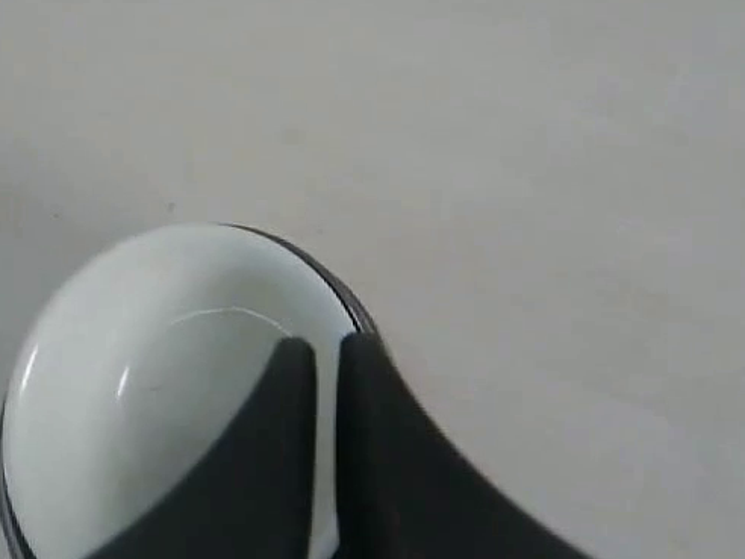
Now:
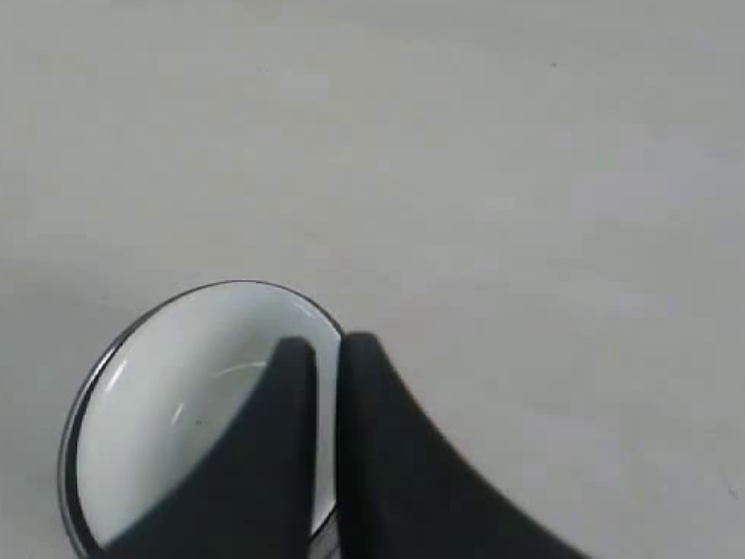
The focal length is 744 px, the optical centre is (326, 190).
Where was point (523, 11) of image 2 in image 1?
out of view
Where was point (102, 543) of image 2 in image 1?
[35, 557]
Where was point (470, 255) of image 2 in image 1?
[502, 165]
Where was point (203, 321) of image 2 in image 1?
[159, 268]
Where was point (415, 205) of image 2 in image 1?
[434, 93]
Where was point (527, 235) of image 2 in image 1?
[579, 143]
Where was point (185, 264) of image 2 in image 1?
[145, 157]
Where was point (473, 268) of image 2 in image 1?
[506, 184]
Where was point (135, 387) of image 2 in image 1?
[75, 349]
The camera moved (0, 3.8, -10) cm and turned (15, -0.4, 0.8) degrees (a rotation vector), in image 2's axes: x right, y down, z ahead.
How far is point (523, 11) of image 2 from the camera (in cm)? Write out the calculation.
In image 1: out of view, so can't triangulate
Estimated depth ≈ 53.3 cm
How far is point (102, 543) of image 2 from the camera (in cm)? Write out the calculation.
In image 1: (35, 557)
Lens distortion: small
Without the rotation = (35, 557) rotated by (-15, 0.4, -0.8) degrees = (-7, 846)
Parallax in y = 846 - 543 = 303 px
Pixels from centre = 846 - 190 = 656 px
Depth = (focal length * move down - pixels from centre * move ahead) / parallax = (744 * 3.8 - 656 * (-10)) / 303 = (2827.2 - (-6560)) / 303 = 9387.2 / 303 = 31.0 cm
